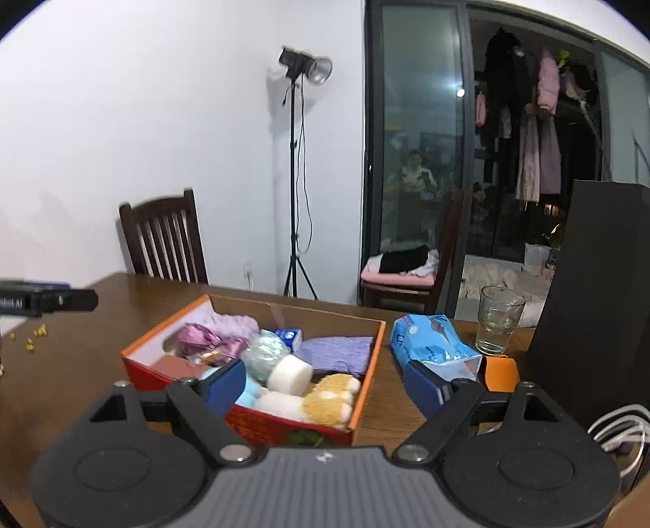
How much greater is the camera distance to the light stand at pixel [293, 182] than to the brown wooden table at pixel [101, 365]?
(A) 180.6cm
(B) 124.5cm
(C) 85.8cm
B
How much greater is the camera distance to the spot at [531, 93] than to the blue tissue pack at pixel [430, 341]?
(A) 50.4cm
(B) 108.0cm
B
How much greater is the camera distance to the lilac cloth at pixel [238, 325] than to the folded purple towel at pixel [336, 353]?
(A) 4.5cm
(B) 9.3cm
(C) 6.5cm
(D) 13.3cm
C
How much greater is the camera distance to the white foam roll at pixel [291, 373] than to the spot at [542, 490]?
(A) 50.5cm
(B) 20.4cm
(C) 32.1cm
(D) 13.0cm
C
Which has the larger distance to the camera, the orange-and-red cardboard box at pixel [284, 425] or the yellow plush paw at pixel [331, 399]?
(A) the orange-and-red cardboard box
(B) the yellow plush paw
B
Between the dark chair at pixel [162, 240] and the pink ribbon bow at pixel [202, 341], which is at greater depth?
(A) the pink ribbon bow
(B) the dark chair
B
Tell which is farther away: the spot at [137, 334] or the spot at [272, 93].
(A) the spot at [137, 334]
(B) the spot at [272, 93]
B
